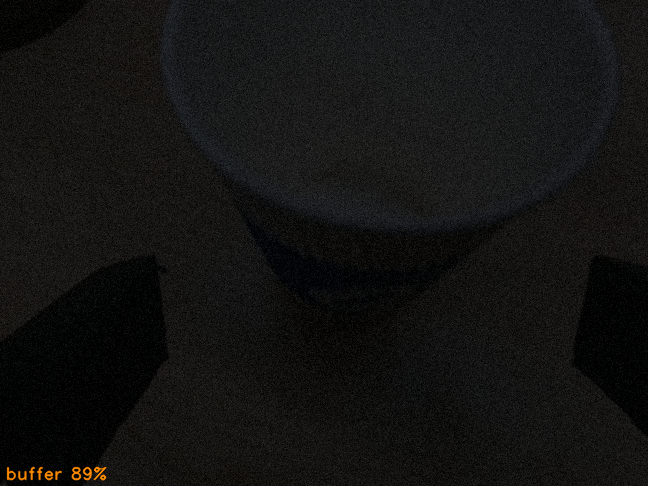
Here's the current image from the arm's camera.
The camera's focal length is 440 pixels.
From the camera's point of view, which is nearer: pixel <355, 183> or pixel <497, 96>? Pretty sure it's pixel <497, 96>.
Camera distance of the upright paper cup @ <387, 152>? Maybe 6.1 inches.
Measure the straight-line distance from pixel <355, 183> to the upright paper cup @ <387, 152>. Around 0.8 inches.
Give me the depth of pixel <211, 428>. The depth is 5.3 inches.
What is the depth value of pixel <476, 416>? Its depth is about 5.4 inches.
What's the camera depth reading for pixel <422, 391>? Roughly 5.5 inches from the viewpoint.
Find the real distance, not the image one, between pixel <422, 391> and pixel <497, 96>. That's roughly 3.6 inches.
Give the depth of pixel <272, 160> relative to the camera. 5.6 inches, roughly.
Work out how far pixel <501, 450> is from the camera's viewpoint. About 5.2 inches from the camera.
